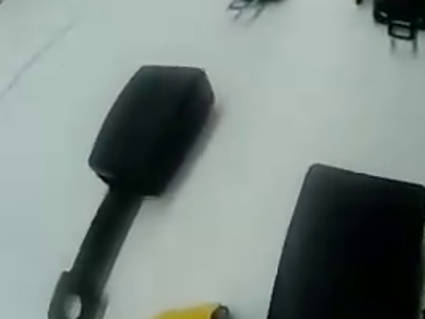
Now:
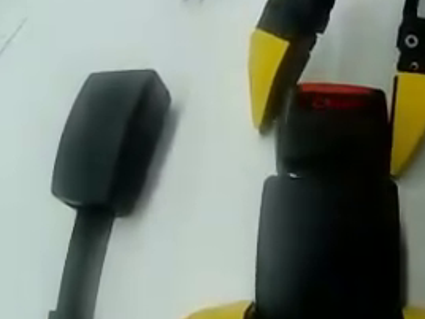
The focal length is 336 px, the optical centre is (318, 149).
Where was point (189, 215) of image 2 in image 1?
[218, 203]
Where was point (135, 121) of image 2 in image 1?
[180, 111]
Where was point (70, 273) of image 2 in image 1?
[91, 240]
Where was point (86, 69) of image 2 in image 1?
[137, 63]
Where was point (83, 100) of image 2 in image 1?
[132, 87]
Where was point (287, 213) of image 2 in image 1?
[314, 199]
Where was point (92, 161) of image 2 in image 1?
[134, 139]
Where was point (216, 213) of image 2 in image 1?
[244, 204]
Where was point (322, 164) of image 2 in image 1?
moved
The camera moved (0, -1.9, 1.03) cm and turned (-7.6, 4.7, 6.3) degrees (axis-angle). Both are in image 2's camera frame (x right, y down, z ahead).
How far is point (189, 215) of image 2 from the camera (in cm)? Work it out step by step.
In image 1: (218, 203)
Lens distortion: too large to triangulate
Depth by eye ≈ 14.6 cm
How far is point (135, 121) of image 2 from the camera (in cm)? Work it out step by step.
In image 1: (180, 111)
Lens distortion: too large to triangulate
Depth by eye ≈ 14.7 cm
